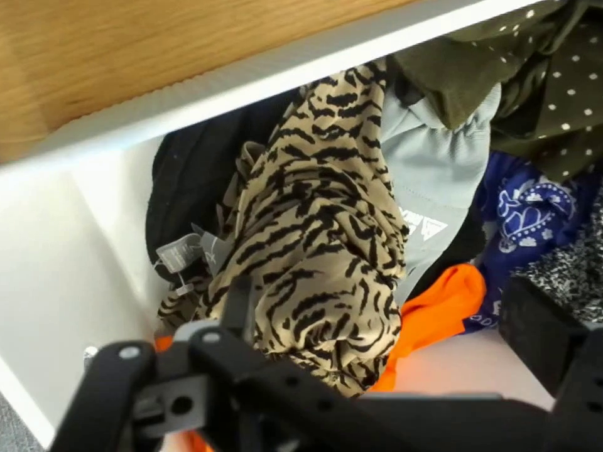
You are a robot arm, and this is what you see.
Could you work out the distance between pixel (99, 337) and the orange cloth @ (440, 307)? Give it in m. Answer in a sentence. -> As the crow flies, pixel (99, 337) to the orange cloth @ (440, 307) is 0.244 m.
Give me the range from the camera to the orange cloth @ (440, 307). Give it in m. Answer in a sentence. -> The orange cloth @ (440, 307) lies at roughly 0.355 m from the camera.
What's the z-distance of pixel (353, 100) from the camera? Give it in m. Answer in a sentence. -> Pixel (353, 100) is at a depth of 0.255 m.
